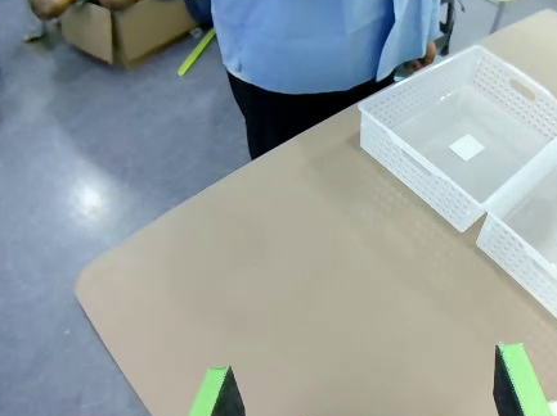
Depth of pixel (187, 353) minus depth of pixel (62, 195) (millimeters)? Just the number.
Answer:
-1288
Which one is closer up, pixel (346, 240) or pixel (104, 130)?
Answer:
pixel (346, 240)
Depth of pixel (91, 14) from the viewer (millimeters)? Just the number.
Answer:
2045
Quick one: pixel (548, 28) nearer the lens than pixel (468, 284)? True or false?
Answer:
False
